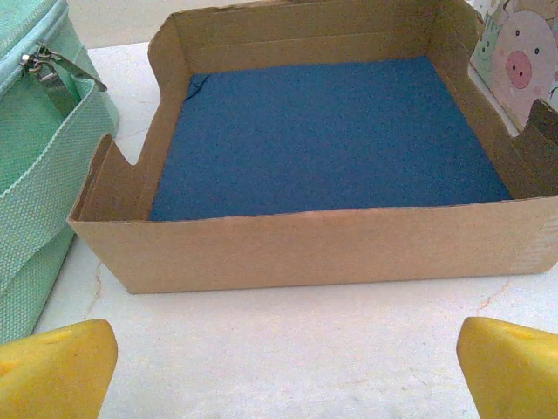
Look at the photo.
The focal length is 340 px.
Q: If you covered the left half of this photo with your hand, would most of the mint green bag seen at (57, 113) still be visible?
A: no
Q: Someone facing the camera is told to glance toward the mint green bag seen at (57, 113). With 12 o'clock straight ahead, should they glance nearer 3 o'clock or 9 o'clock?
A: 3 o'clock
